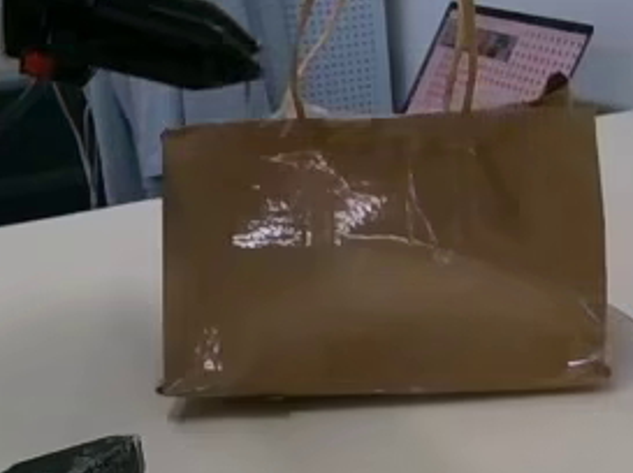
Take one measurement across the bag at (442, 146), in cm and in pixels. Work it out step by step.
Real size ≈ 19.1 cm
Edges: (165, 152), (594, 143)
Size in pixels = √((594 − 165)² + (152 − 143)²) = 429 px
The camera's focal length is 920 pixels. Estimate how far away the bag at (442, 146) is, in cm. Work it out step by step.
Distance = focal length × real size ÷ size in pixels = 920 × 19.1 ÷ 429 = 41.0 cm
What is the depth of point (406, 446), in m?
0.394
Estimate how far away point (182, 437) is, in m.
0.419
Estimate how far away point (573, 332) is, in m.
0.412
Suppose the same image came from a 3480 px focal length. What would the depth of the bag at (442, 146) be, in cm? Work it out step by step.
Distance = focal length × real size ÷ size in pixels = 3480 × 19.1 ÷ 429 = 154.9 cm
